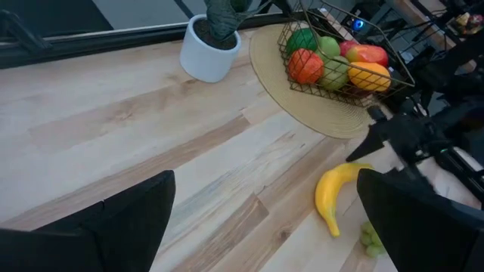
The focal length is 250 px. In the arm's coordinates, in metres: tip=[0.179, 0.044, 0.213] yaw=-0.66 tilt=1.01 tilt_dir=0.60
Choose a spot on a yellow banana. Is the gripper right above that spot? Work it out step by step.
Yellow banana: at (342, 174)
Where the gripper would land: (165, 255)
Gap right in the image ≈ 0.272 m
Gap up in the image ≈ 0.141 m
Image right, in the arm's axes = (cos(yaw), sin(yaw)) = (cos(-0.66), sin(-0.66)) = (0.790, -0.613)
Image up, in the arm's axes = (-sin(yaw), cos(yaw)) = (0.613, 0.790)
Move = gap right * image right + gap up * image up = 0.272 * (0.790, -0.613) + 0.141 * (0.613, 0.790) = (0.301, -0.055) m
New position = tip + move = (0.179, 0.044) + (0.301, -0.055) = (0.480, -0.011) m
Length of the move = sqrt(0.301^2 + (-0.055)^2) = 0.306 m
Lined up (within 0.02 m)? 0.306 >= 0.02, so no
